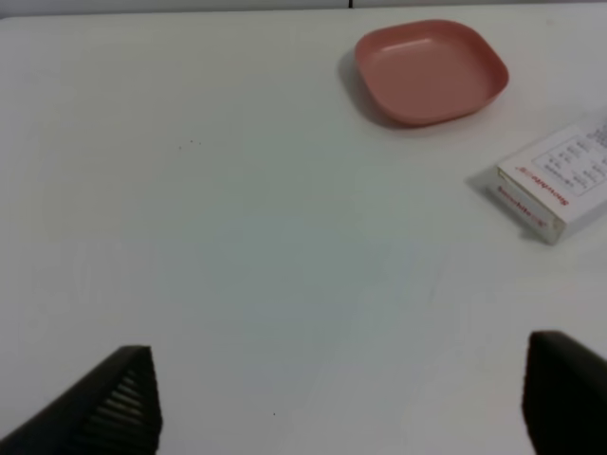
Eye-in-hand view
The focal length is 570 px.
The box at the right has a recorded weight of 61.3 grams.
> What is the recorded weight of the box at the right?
61.3 grams
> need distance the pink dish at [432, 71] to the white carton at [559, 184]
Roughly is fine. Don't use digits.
nineteen centimetres
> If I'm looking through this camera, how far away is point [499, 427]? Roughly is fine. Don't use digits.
thirty-five centimetres
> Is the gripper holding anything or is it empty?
The gripper is empty, with its dark fingers spread apart.
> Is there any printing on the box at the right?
Yes, there is.
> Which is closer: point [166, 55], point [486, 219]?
point [486, 219]
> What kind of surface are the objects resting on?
They are resting on a plain, pale, smooth surface.
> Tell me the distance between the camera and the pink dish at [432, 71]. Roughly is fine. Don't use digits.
fifty-seven centimetres
